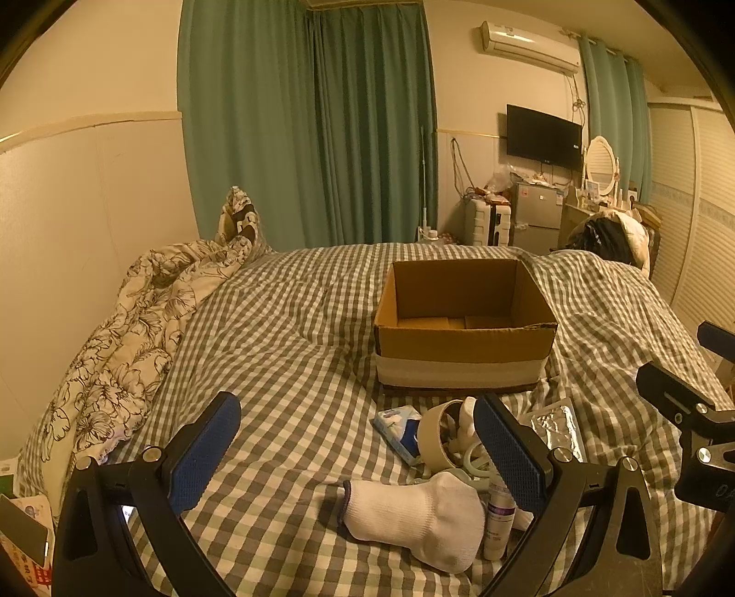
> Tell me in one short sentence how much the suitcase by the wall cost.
I can't tell the suitcase's price from a photo.
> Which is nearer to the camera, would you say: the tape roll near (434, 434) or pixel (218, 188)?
the tape roll near (434, 434)
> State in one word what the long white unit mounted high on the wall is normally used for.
Cooling
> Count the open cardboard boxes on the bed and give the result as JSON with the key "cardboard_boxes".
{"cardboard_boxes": 1}
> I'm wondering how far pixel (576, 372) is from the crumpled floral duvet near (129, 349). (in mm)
723 millimetres
